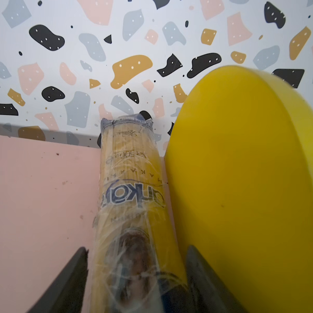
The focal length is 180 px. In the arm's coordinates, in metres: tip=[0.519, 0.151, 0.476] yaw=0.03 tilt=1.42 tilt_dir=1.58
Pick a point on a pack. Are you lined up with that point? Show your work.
Pack: pixel (128, 190)
Spot straight below the gripper: (132, 266)
Error right in the picture ≈ -0.004 m
Error up in the picture ≈ 0.055 m
Picture right, in the arm's axes = (cos(yaw), sin(yaw)) = (cos(0.03), sin(0.03)) = (1.000, 0.030)
Picture up, in the arm's axes = (-sin(yaw), cos(yaw)) = (-0.030, 1.000)
Move = error right * picture right + error up * picture up = -0.004 * (1.000, 0.030) + 0.055 * (-0.030, 1.000) = (-0.006, 0.055) m
Goal = tip + move = (0.519, 0.151) + (-0.006, 0.055) = (0.513, 0.206) m
Length of the move = sqrt((-0.006)^2 + 0.055^2) = 0.055 m
Lined up (within 0.02 m)? 0.055 >= 0.02, so no
